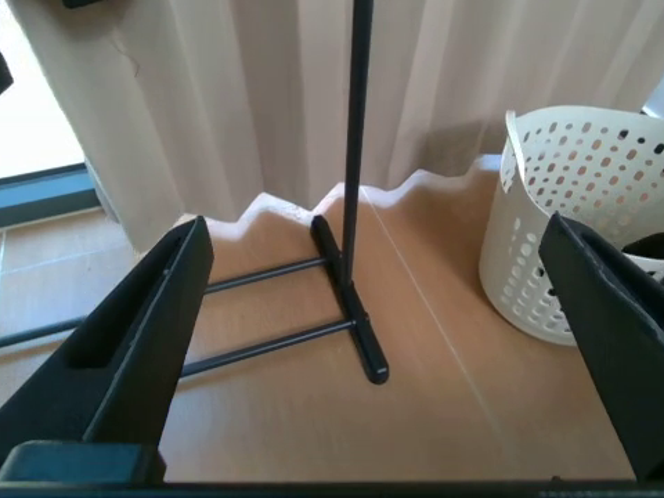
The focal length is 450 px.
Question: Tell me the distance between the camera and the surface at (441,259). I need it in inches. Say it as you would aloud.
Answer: Forty-one inches

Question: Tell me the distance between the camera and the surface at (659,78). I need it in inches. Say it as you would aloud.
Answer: Forty-five inches

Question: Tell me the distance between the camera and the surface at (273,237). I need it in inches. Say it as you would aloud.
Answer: Forty-two inches

